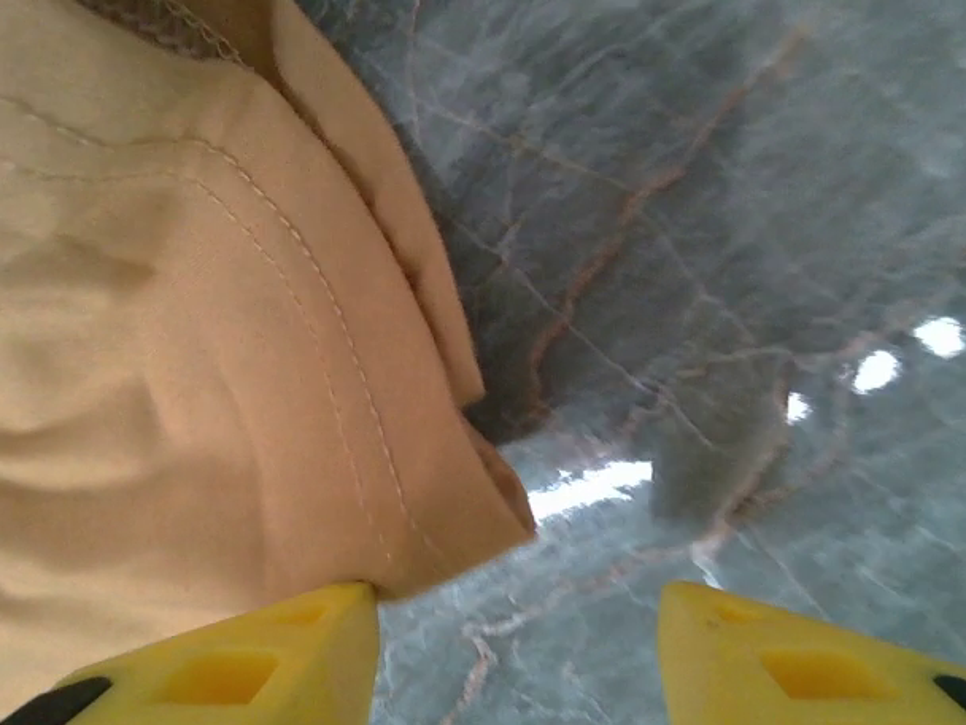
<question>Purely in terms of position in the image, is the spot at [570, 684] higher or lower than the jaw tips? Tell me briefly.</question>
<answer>In the image, the spot at [570, 684] appears lower than the jaw tips.</answer>
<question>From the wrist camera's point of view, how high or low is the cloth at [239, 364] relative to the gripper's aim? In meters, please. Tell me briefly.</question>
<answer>Shift 0.031 meters up to line up.</answer>
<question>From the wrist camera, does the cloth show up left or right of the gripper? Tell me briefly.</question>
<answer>Left, that's it.</answer>
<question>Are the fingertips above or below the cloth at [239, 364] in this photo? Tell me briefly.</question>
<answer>In the photo, the fingertips are below the cloth at [239, 364].</answer>
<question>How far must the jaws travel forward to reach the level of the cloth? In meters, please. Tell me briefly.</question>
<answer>Roughly 0.021 meters ahead of the tips.</answer>
